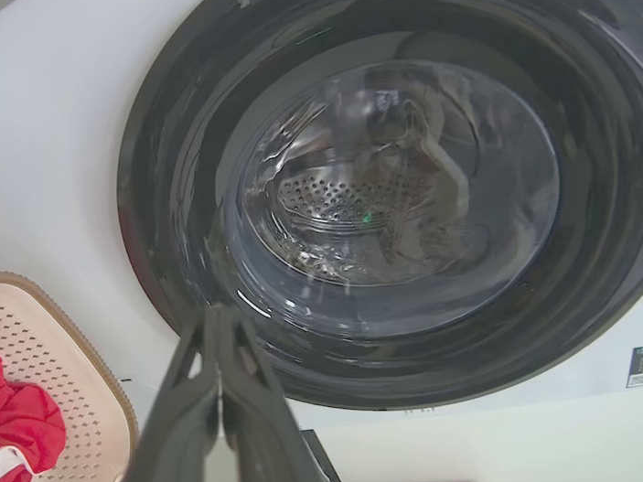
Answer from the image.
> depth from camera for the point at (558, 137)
40.2 centimetres.
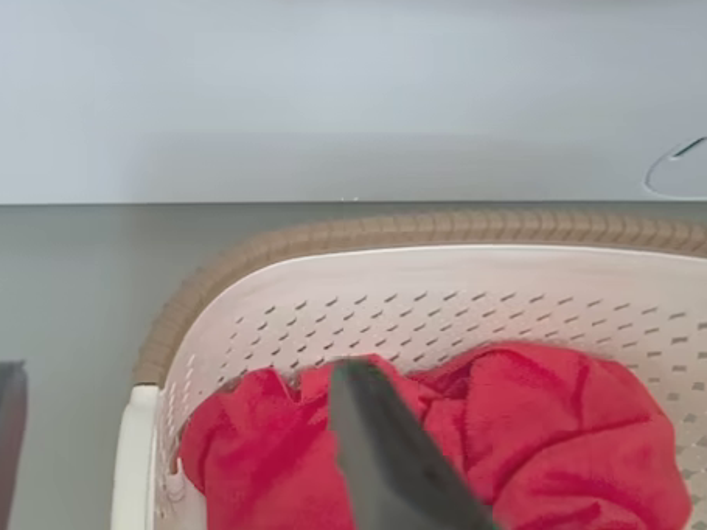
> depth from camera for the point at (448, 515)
7.6 centimetres.
